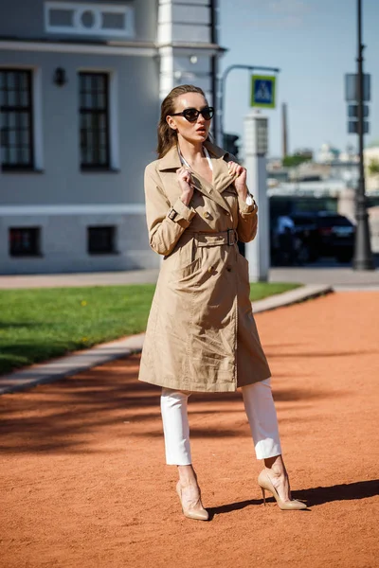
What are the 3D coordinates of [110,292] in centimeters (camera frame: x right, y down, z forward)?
(-129, 15, 1839)

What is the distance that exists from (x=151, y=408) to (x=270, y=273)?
16400 millimetres

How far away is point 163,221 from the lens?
207 inches

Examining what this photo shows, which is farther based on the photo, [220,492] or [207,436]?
[207,436]

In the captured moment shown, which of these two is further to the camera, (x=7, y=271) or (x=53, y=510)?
(x=7, y=271)

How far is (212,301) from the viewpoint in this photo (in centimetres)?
527

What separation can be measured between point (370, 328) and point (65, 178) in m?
12.4

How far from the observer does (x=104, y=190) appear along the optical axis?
2508 centimetres

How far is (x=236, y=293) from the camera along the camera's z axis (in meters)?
5.33

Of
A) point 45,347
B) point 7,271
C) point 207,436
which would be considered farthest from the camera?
point 7,271

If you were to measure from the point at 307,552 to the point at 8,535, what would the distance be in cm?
137

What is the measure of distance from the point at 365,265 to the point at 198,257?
19980mm

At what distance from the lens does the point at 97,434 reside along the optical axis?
7.46 meters

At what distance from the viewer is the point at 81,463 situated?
21.6ft

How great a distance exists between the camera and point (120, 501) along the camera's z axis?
563 centimetres

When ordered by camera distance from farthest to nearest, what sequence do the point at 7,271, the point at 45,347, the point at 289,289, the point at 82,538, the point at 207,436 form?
the point at 7,271, the point at 289,289, the point at 45,347, the point at 207,436, the point at 82,538

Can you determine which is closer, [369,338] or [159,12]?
[369,338]

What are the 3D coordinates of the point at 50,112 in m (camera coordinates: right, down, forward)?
(-2.99, -3.70, 24.23)

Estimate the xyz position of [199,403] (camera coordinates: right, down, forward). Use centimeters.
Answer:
(8, 92, 868)

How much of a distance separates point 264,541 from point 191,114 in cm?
201

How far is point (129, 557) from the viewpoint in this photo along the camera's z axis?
15.4 feet

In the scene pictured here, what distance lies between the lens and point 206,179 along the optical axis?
5371 mm

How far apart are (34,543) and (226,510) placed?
0.98 metres
